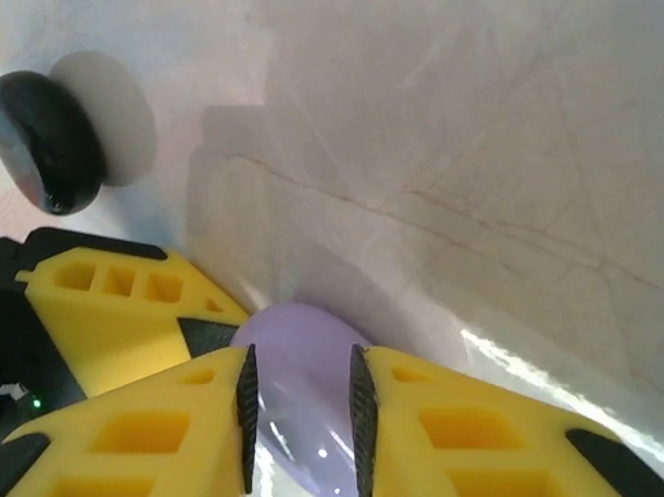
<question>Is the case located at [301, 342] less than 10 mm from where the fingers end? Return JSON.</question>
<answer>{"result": false}</answer>
